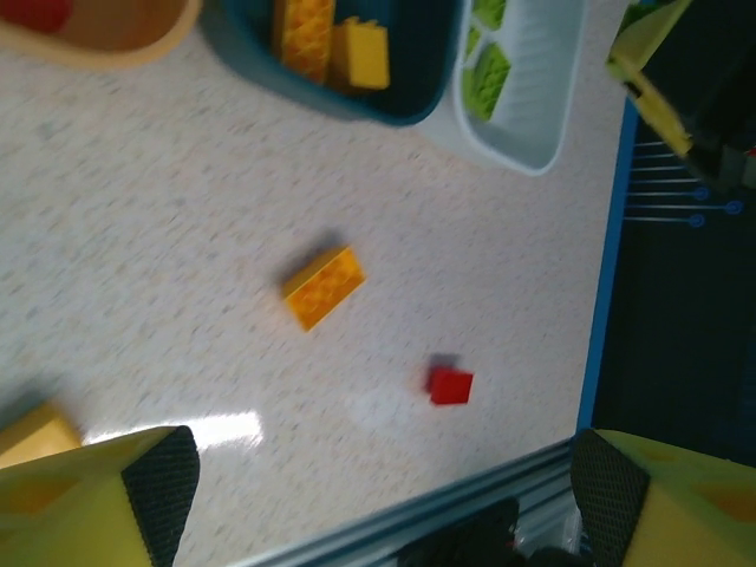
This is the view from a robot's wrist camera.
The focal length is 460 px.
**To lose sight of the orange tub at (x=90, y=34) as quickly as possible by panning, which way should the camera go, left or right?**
right

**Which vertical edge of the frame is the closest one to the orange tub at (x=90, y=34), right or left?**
left

